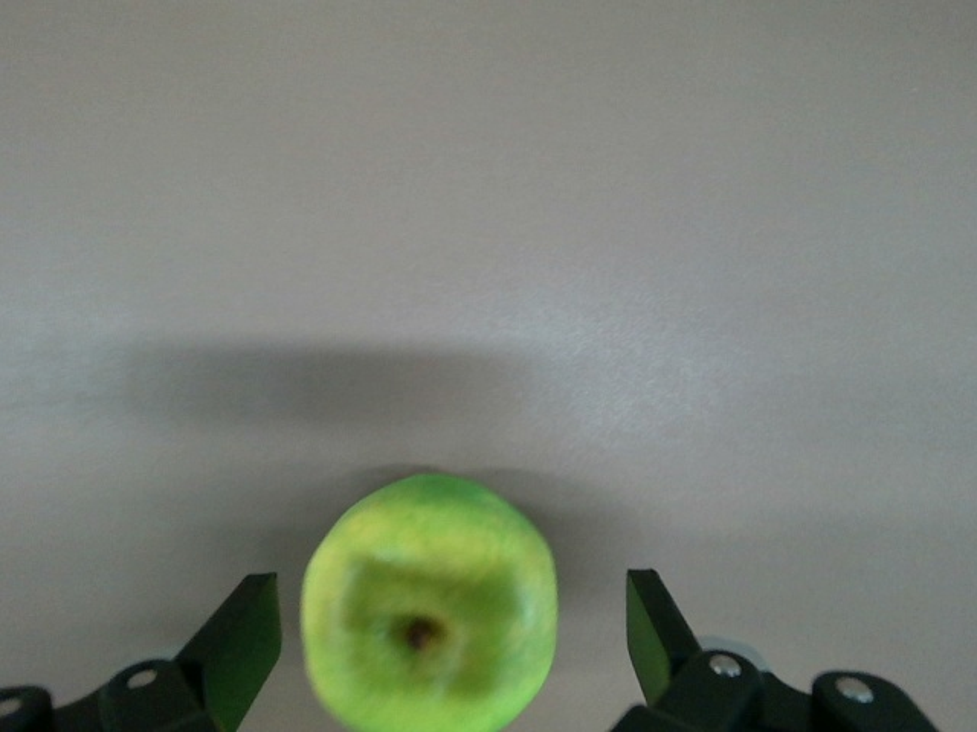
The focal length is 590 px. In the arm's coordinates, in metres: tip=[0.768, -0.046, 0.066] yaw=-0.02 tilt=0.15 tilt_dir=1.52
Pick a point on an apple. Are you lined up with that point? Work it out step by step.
Apple: pixel (431, 610)
Where the gripper would land: (453, 580)
Error right in the image: about -0.006 m
Error up in the image: about -0.008 m
Image right, in the arm's axes = (cos(yaw), sin(yaw)) = (cos(-0.02), sin(-0.02)) = (1.000, -0.020)
Image up, in the arm's axes = (-sin(yaw), cos(yaw)) = (0.020, 1.000)
Move = error right * image right + error up * image up = -0.006 * (1.000, -0.020) + (-0.008) * (0.020, 1.000) = (-0.006, -0.008) m
Target = tip + move = (0.768, -0.046) + (-0.006, -0.008) = (0.762, -0.054) m
Distance to move = sqrt((-0.006)^2 + (-0.008)^2) = 0.010 m
Lined up (within 0.02 m)? 0.010 < 0.02, so yes
